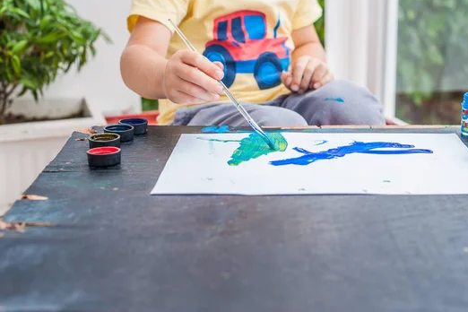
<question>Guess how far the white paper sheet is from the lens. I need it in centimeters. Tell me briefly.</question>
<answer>83.6 cm, roughly.</answer>
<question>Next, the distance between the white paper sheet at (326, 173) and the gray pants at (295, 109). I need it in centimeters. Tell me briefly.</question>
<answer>approx 30.3 cm</answer>
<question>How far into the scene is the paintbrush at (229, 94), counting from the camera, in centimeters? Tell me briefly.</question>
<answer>About 91.1 cm.</answer>
